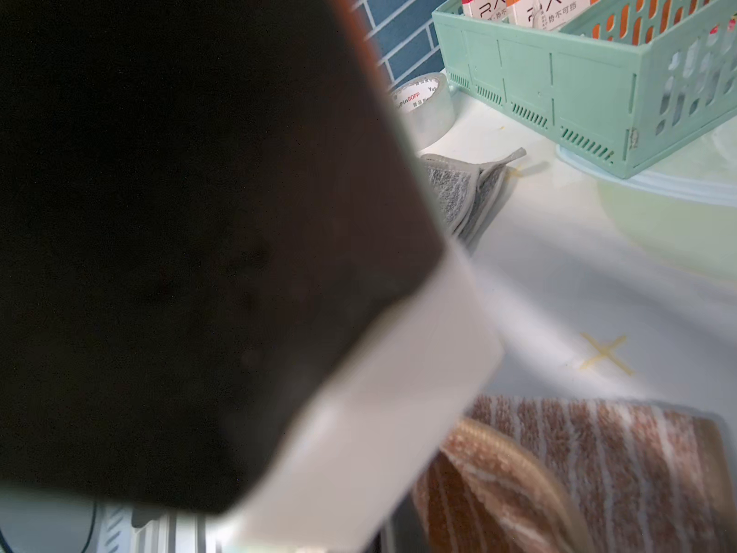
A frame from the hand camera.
> To set a sponge in the same half of the image as the brown striped dishcloth, should the robot put it in the left or right half?
1) right
2) left
1
> Which way, left or right, should the robot turn its wrist to bring the brown striped dishcloth to the middle of the picture?
1) right
2) left
1
